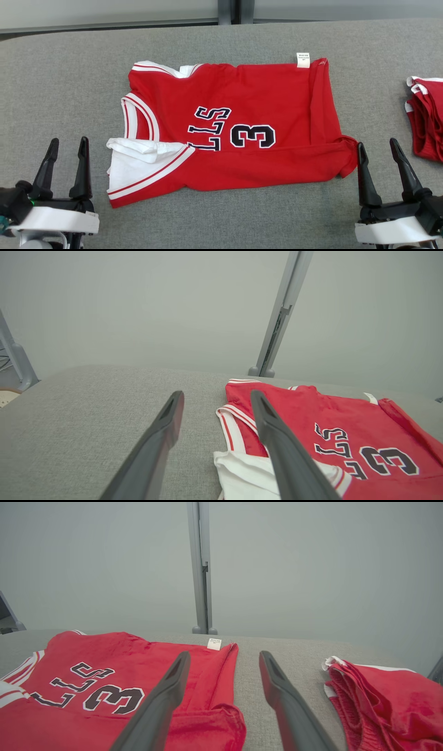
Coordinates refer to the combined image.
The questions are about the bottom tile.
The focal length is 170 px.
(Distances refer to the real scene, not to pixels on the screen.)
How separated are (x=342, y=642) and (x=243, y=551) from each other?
1.386 ft

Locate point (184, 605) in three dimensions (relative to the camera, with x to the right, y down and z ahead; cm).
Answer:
(-15.3, -14.9, 72.3)

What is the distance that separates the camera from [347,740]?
0.180m

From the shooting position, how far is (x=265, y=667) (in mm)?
92

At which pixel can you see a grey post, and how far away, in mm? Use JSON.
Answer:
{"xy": [201, 567], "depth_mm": 649}

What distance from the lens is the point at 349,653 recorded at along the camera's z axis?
34.4 centimetres

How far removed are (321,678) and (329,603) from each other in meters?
0.470

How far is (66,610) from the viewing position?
0.801 meters

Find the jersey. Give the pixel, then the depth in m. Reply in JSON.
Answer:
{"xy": [104, 675], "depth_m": 0.261}

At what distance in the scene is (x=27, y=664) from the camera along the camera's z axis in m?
0.296

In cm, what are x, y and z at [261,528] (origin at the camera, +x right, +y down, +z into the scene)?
(13.3, -36.6, 54.8)

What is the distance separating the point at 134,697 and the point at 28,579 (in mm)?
994

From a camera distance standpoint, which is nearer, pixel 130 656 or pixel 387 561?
pixel 130 656

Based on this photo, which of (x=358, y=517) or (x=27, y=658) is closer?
(x=27, y=658)

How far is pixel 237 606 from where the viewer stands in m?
0.686

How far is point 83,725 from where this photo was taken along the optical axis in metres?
0.183

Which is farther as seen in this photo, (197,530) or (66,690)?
(197,530)

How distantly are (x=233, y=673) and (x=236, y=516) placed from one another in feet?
1.748

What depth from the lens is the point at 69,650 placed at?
28.4cm
